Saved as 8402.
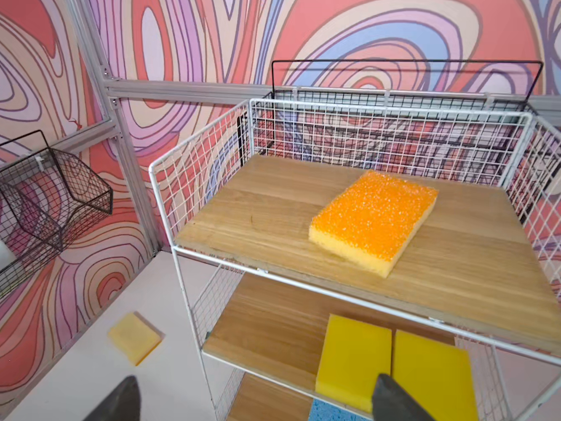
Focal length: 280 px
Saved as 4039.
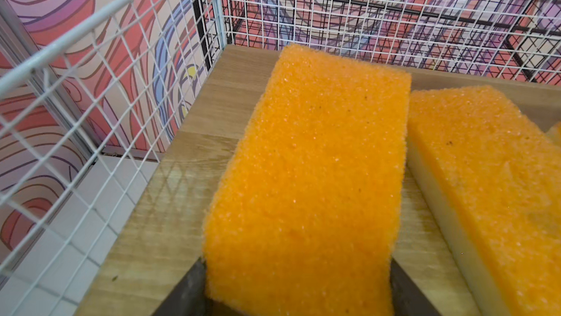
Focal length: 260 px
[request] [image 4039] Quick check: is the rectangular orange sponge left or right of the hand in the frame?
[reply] right
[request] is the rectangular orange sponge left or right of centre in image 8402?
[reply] right
